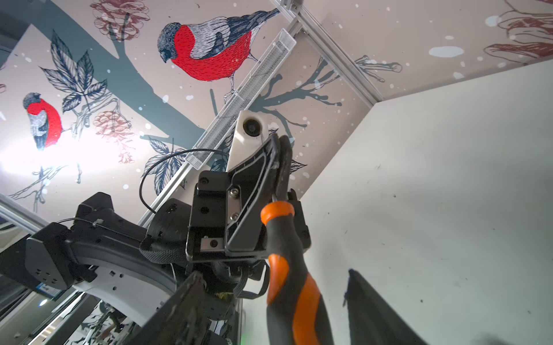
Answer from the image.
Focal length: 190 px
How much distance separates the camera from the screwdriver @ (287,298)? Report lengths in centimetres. 8 cm
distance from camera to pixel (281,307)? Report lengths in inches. 3 in
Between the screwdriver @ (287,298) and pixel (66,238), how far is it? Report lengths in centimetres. 32 cm
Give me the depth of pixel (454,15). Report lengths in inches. 14 in
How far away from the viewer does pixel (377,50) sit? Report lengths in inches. 21 in
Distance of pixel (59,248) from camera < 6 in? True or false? false
